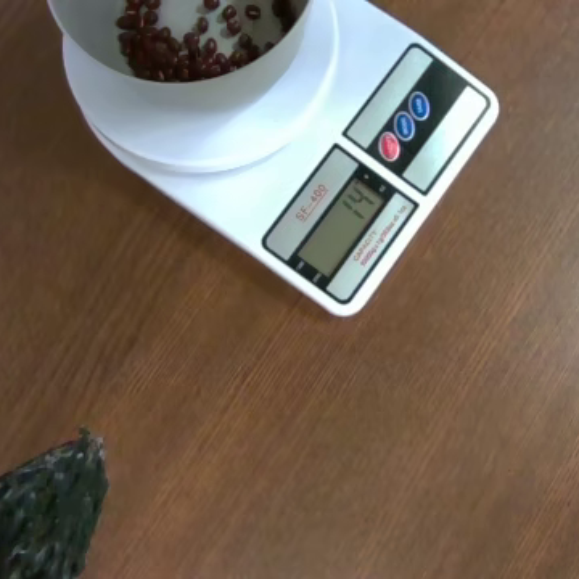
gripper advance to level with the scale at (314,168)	21cm
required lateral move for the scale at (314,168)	left
